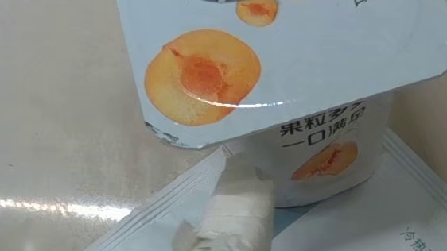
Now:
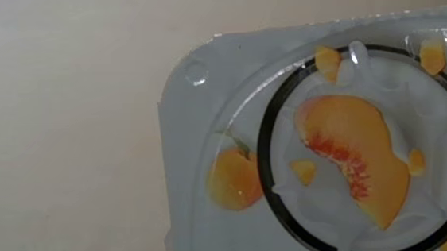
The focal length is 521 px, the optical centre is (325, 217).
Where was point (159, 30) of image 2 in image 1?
out of view
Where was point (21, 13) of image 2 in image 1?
out of view
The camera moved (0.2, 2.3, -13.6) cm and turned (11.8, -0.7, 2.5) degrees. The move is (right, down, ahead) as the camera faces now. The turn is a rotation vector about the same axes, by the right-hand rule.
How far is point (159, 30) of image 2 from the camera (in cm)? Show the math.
Same point in image 1: out of view, so can't triangulate
Depth ≈ 37.6 cm
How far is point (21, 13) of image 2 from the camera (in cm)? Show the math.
Same point in image 1: out of view, so can't triangulate
Depth ≈ 39.5 cm
